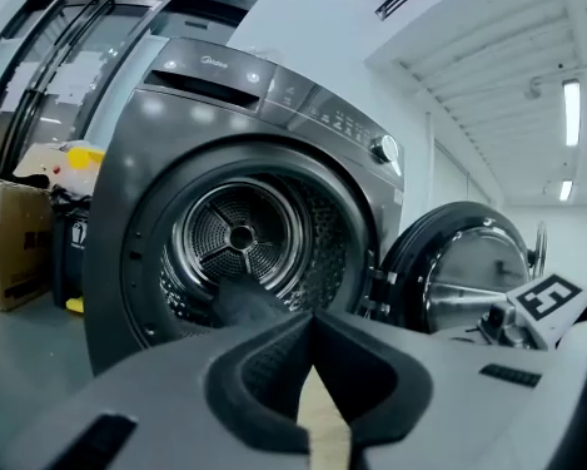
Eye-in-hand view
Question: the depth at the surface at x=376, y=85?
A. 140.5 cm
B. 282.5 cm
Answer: A

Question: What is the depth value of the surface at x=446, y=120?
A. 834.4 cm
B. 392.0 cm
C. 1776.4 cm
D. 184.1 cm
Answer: D

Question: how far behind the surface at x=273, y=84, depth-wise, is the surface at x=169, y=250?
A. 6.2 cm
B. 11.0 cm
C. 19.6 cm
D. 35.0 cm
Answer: D

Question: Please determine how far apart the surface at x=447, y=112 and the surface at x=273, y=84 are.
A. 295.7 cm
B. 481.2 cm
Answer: A

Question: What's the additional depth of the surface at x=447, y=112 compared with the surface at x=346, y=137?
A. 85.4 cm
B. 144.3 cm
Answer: B

